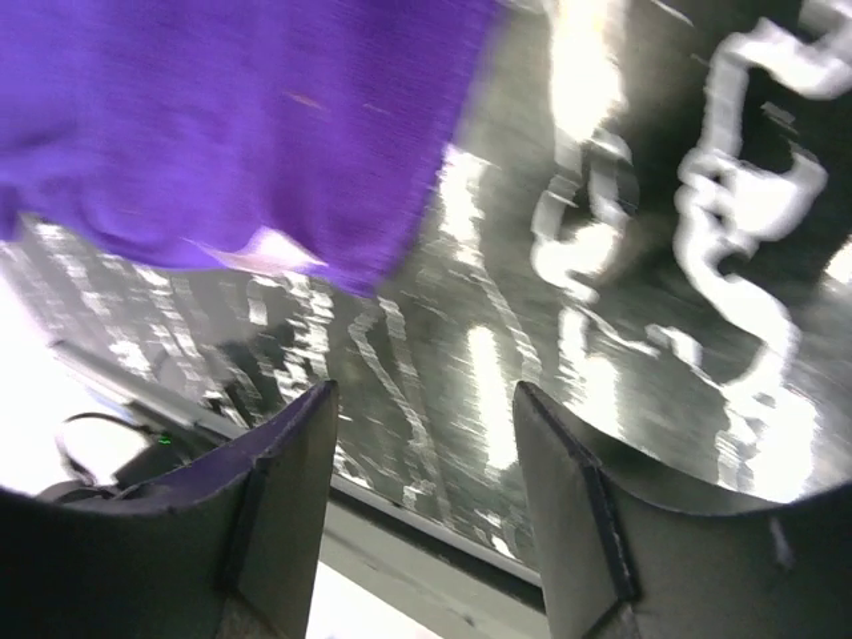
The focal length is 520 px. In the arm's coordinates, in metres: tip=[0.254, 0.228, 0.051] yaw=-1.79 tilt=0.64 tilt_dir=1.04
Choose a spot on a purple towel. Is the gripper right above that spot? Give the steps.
Purple towel: pixel (196, 133)
Going straight down, the gripper lands at: (498, 316)
Error right in the picture ≈ -0.140 m
Error up in the picture ≈ 0.036 m
Picture right, in the arm's axes = (cos(yaw), sin(yaw)) = (cos(-1.79), sin(-1.79)) = (-0.217, -0.976)
Picture up, in the arm's axes = (-sin(yaw), cos(yaw)) = (0.976, -0.217)
Move = error right * picture right + error up * picture up = -0.140 * (-0.217, -0.976) + 0.036 * (0.976, -0.217) = (0.066, 0.129) m
New position = tip + move = (0.254, 0.228) + (0.066, 0.129) = (0.320, 0.357) m
Distance to move = sqrt(0.066^2 + 0.129^2) = 0.145 m
Lined up (within 0.02 m)? 0.145 >= 0.02, so no
